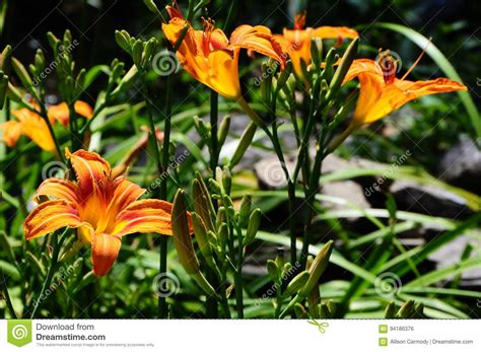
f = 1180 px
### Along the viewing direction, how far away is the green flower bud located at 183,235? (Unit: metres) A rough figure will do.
About 0.93 m.

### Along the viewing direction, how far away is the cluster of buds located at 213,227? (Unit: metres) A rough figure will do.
About 0.97 m.

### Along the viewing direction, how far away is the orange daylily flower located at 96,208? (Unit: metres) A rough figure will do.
About 0.99 m.

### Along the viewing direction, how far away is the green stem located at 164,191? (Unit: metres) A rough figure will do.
About 1.00 m.

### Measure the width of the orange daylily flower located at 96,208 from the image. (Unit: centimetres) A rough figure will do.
Roughly 13 cm.

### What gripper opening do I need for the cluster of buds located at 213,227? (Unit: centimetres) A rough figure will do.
roughly 7 cm

